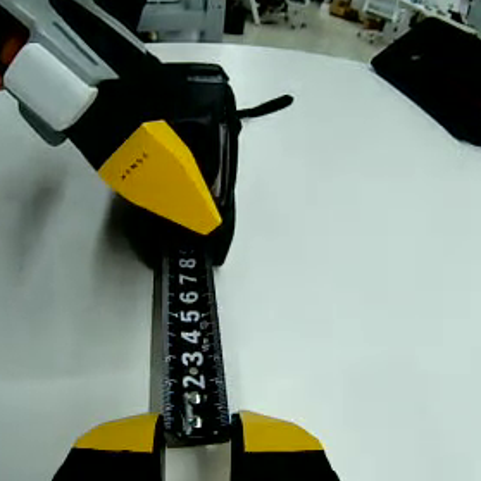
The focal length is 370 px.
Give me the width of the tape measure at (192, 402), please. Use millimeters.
21
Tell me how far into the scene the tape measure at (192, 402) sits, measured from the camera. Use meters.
0.113
